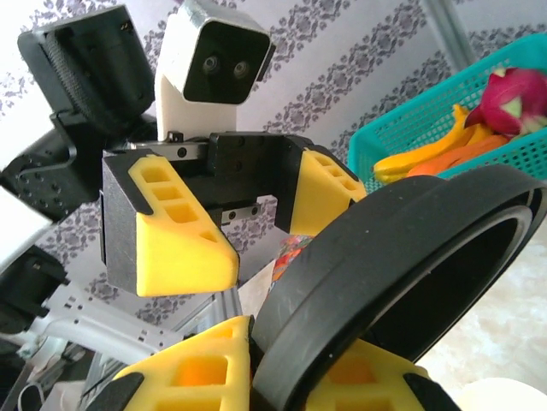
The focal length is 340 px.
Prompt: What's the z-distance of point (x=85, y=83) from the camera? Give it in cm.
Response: 20 cm.

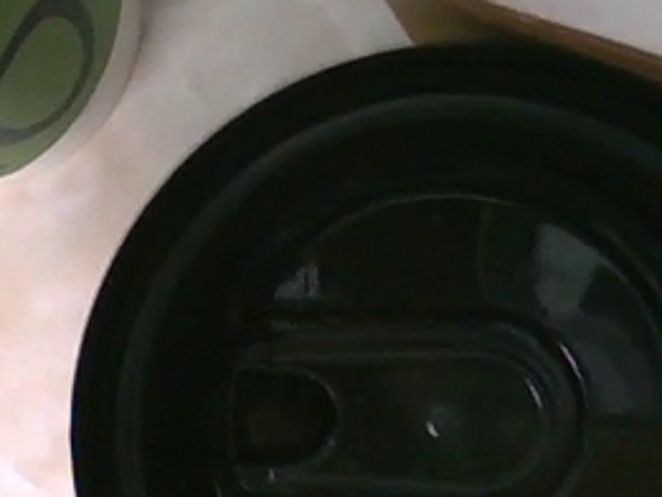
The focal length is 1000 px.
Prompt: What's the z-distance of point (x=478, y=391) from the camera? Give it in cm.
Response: 13 cm.

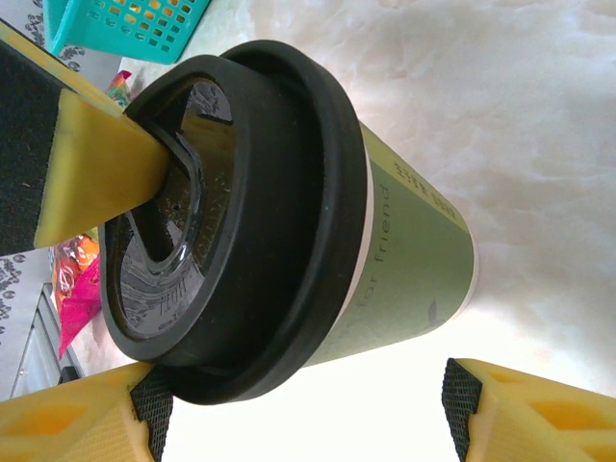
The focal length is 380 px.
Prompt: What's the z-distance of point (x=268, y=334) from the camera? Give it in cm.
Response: 7 cm.

